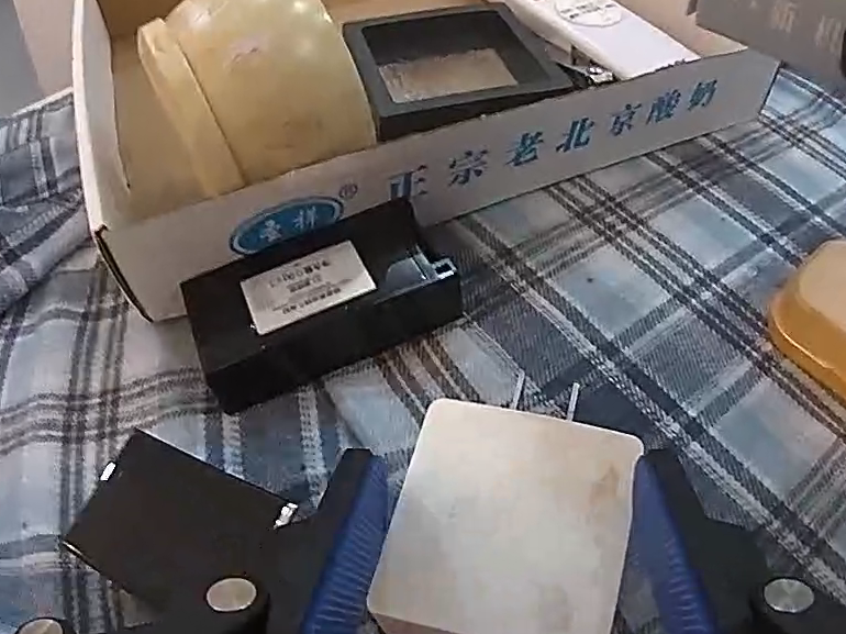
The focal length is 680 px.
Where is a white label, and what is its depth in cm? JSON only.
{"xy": [318, 298], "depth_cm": 15.9}
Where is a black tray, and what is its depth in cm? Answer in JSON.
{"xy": [452, 67], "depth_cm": 25.5}
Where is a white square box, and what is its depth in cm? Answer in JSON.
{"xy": [512, 540], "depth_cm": 11.8}
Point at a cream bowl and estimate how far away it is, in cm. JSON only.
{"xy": [259, 78], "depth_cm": 14.8}
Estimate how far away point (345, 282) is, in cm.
16.3
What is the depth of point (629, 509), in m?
0.123
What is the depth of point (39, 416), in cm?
14.7
